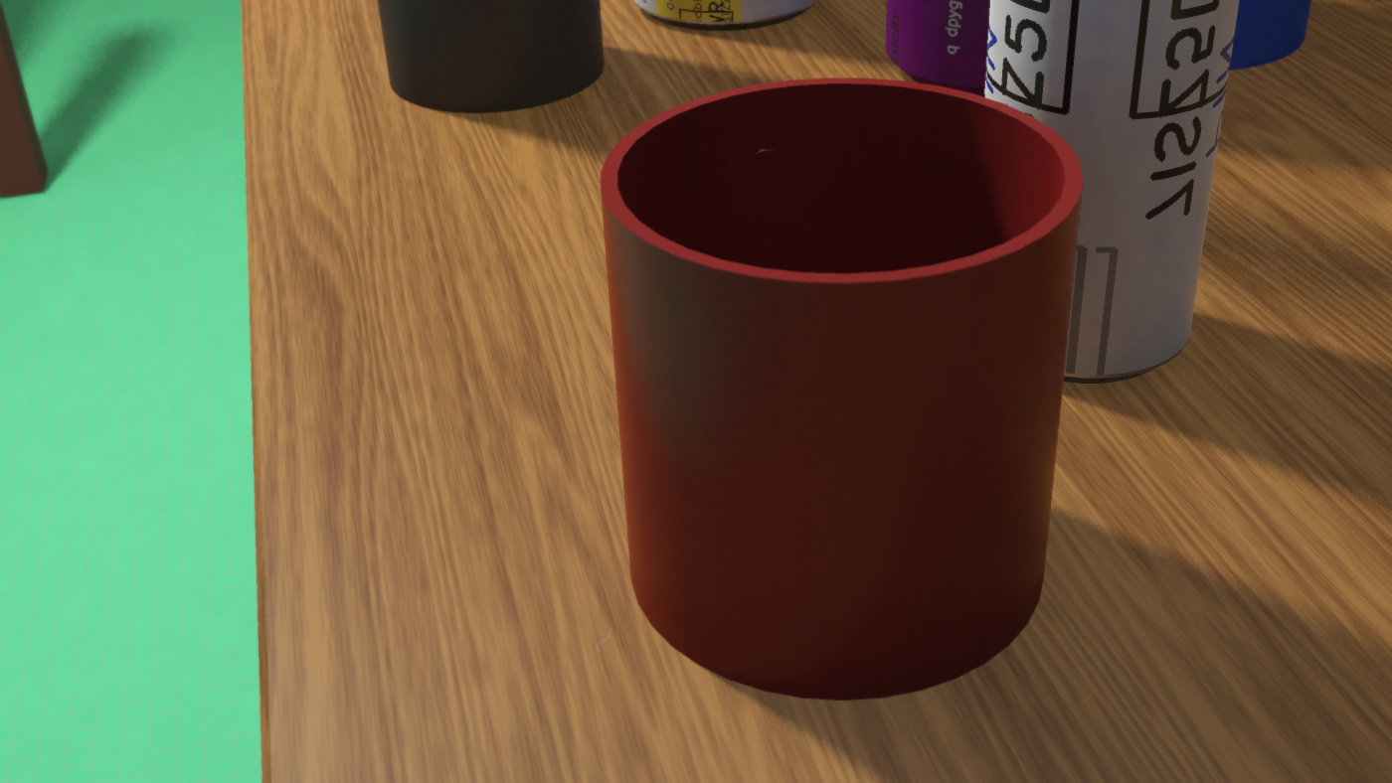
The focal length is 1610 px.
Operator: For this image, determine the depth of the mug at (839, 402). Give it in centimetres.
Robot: 26.1cm
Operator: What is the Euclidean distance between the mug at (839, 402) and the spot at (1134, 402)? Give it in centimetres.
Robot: 13.9cm
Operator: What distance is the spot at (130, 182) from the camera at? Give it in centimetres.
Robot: 206.5cm
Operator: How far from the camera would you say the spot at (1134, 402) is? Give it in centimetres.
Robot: 37.6cm
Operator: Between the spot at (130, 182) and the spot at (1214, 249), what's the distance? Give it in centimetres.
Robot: 185.9cm
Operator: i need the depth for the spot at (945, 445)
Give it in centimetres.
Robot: 26.9cm
